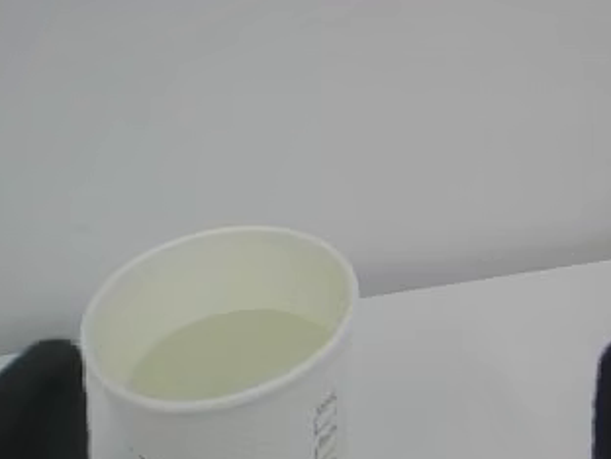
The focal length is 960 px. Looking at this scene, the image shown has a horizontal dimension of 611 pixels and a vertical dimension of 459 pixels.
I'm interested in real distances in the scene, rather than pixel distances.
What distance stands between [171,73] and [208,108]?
0.024m

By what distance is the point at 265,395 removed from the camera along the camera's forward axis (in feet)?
0.868

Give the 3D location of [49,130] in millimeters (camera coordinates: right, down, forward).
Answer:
(-115, -45, 434)

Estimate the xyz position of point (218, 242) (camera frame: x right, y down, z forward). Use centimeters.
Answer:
(-3.0, 0.4, 33.4)

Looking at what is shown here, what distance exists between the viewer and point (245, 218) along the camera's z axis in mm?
475

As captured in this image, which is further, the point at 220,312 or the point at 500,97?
the point at 500,97

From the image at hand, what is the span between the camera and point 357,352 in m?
0.453

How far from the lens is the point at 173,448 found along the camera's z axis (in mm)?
274

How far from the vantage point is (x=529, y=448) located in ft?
1.287

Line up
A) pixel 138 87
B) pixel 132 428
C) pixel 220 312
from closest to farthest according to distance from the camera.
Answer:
pixel 132 428 < pixel 220 312 < pixel 138 87

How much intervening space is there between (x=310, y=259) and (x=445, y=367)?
0.138 m

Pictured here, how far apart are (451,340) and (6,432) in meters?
0.374

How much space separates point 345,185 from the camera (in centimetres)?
47.2

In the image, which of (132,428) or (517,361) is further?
(517,361)

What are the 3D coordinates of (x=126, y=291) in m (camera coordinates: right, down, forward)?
(-0.059, 0.020, 0.319)

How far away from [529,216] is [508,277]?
35 mm

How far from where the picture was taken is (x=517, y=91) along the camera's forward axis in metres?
0.453

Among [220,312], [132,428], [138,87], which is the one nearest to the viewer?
[132,428]

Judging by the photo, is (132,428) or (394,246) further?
(394,246)

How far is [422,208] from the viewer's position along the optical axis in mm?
486

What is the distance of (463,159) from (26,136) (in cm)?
20.7

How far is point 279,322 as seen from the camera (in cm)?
33.1

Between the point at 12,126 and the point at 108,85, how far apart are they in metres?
0.047
